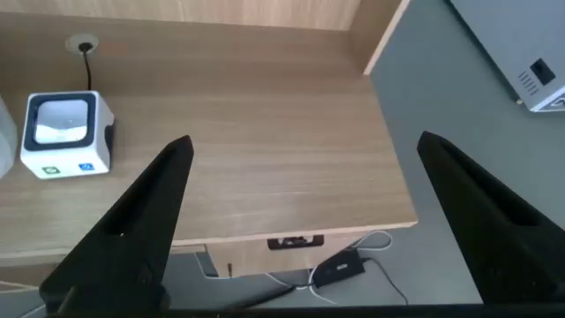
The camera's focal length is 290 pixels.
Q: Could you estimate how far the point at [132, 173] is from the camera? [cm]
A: 46.0cm
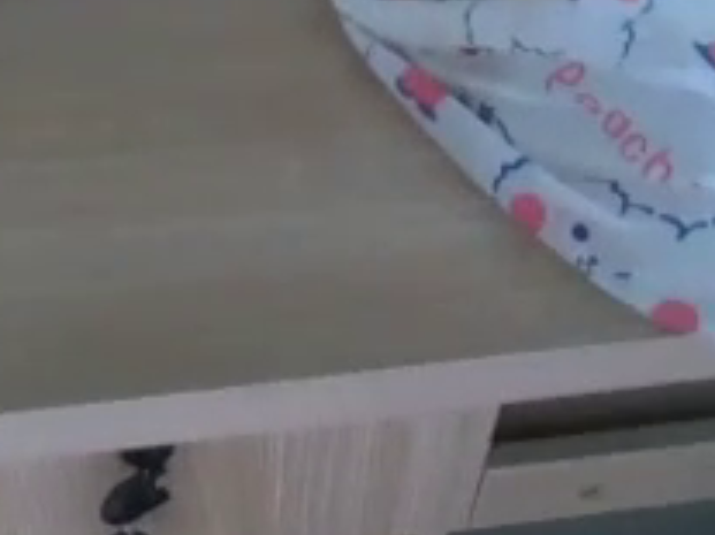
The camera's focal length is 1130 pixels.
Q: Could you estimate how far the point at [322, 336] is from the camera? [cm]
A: 41.0cm
